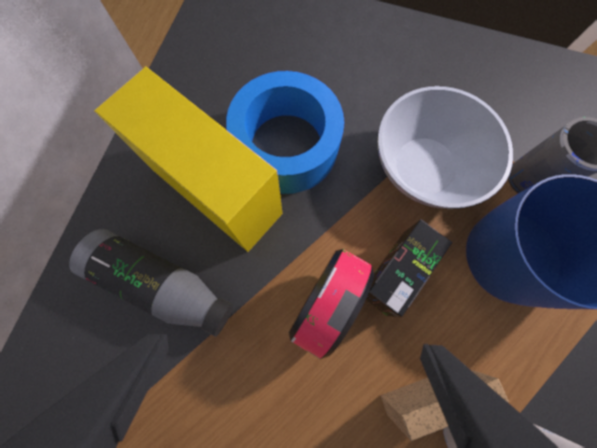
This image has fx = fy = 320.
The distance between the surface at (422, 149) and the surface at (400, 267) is 14.3 cm.
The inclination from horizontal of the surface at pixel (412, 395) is 90°.
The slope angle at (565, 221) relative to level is 85°.
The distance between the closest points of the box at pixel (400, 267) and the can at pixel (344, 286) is 0.5 cm.
